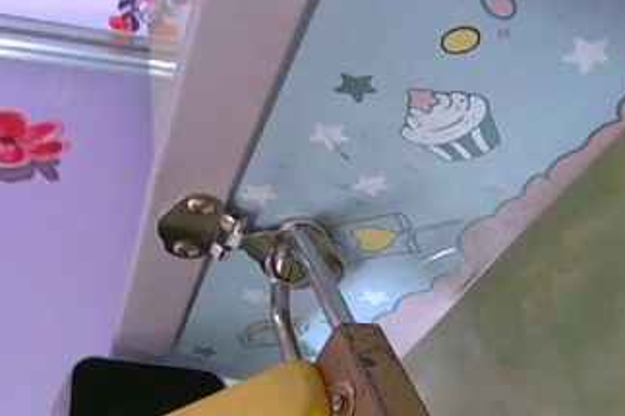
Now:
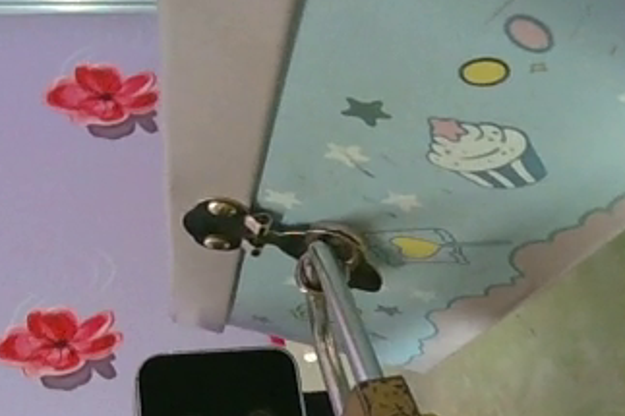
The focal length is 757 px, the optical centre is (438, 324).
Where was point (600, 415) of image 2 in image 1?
[480, 406]
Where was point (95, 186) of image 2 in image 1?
out of view
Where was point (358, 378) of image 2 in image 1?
moved
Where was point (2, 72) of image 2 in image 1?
out of view
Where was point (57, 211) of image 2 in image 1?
out of view
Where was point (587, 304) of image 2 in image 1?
[472, 299]
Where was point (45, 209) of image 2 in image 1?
out of view
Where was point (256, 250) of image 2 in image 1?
moved
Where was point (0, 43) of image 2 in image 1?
out of view
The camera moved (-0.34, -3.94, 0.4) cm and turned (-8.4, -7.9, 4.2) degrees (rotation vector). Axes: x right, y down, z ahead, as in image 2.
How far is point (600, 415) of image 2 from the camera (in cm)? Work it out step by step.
Same point in image 1: (480, 406)
Lens distortion: small
Without the rotation = (480, 406) rotated by (8.4, 7.9, -4.2) degrees = (588, 288)
Parallax in y = 288 - 415 = -127 px
Pixels from centre = 288 - 324 = -36 px
Depth = (focal length * move down - pixels from centre * move ahead) / parallax = (757 * (-3.94) - (-36) * 0.4) / (-127) = (-2982.58 - (-14.4)) / (-127) = -2968.18 / (-127) = 23.4 cm
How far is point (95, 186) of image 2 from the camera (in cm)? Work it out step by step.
Same point in image 1: out of view, so can't triangulate
Estimated depth ~ 80.9 cm
